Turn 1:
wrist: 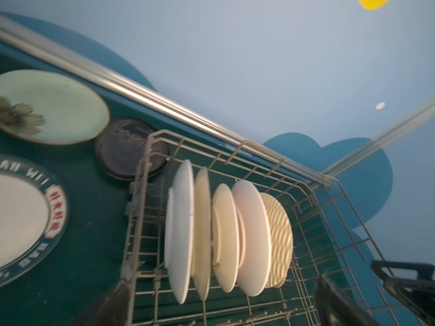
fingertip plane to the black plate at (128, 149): 36 cm.
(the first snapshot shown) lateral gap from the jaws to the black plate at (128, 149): Left by 22 cm.
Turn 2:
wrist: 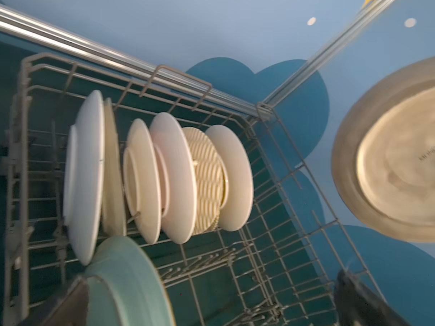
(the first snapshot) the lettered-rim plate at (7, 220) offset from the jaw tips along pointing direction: 16 cm.
